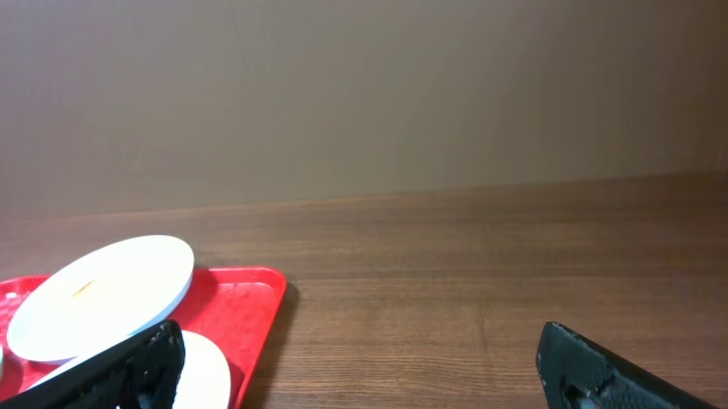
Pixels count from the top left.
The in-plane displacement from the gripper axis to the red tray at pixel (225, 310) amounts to 14.5 centimeters left and 19.5 centimeters down.
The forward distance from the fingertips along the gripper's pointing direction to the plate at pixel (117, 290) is 27.7 centimeters.
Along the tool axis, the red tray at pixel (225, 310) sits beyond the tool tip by 23.5 centimeters.
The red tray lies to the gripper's left.
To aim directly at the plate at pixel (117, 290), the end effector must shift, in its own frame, down.
